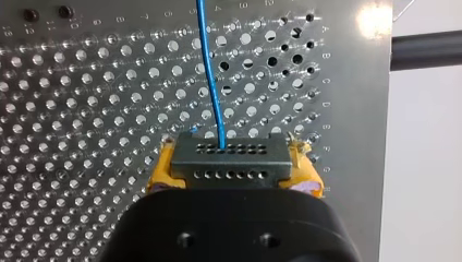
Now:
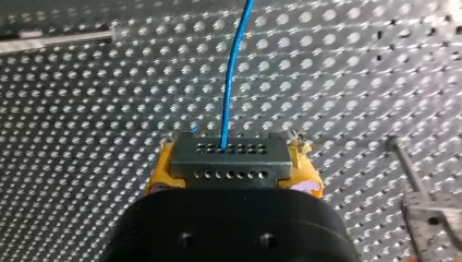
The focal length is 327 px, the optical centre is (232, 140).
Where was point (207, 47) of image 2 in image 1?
[28, 84]
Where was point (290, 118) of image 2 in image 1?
[129, 153]
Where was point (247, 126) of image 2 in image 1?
[87, 164]
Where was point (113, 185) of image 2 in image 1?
out of view
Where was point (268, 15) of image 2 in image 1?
[86, 49]
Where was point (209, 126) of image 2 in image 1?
[46, 167]
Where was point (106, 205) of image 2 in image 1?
out of view
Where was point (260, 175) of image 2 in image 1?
moved
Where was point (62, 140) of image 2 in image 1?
out of view
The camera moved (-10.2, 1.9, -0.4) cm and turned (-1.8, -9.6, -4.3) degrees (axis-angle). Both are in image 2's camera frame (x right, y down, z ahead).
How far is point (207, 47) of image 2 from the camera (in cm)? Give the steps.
In image 1: (28, 84)
Lens distortion: small
Without the rotation = (28, 84) rotated by (1.8, 9.6, 4.3) degrees = (101, 66)
Shift in x = 101 − 207 = -106 px
Pixels from centre = 101 − 232 = -131 px
Depth = (focal length × move right − pixels from centre × move ahead) ÷ shift = (327 × (-10.2) − (-131) × (-0.4)) ÷ (-106) = (-3335.4 − 52.4) ÷ (-106) = -3387.8 ÷ (-106) = 32.0 cm
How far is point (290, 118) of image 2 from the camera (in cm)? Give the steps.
In image 1: (129, 153)
Lens distortion: small
Without the rotation = (129, 153) rotated by (1.8, 9.6, 4.3) degrees = (186, 137)
Shift in x = 186 − 290 = -104 px
Pixels from centre = 186 − 232 = -46 px
Depth = (focal length × move right − pixels from centre × move ahead) ÷ shift = (327 × (-10.2) − (-46) × (-0.4)) ÷ (-104) = (-3335.4 − 18.4) ÷ (-104) = -3353.8 ÷ (-104) = 32.2 cm
